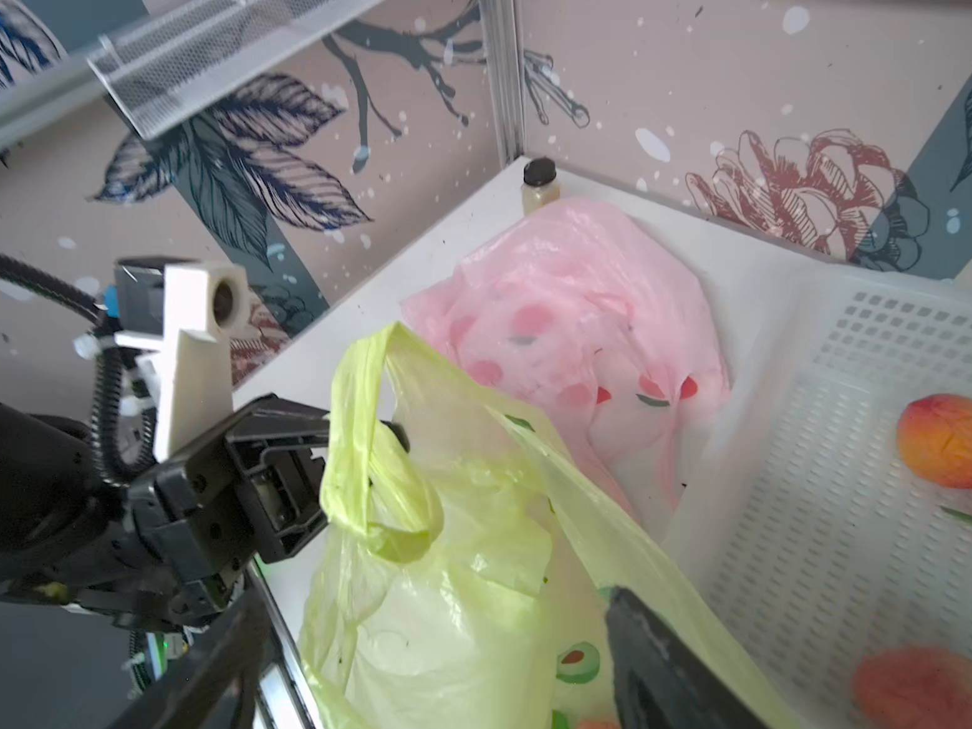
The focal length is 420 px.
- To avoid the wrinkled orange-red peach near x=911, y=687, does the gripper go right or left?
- Left.
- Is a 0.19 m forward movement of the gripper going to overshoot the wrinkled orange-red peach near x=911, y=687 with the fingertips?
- Yes.
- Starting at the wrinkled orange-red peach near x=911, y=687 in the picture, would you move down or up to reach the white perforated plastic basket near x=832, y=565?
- Up.
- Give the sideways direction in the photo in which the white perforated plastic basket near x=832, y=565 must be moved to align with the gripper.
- Left.
